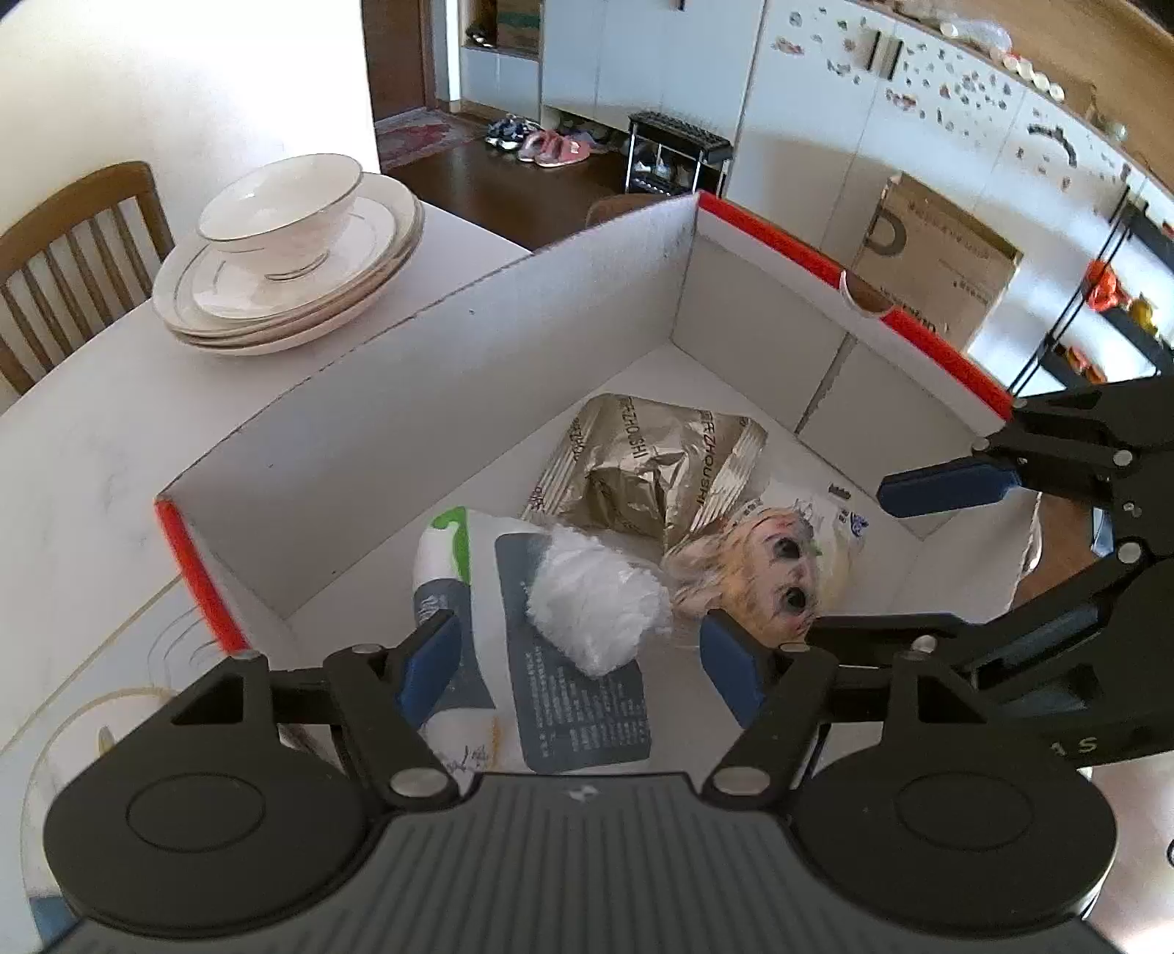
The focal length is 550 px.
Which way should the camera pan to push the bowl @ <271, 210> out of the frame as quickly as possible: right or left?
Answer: right
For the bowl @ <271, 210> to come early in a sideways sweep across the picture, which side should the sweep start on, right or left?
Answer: left
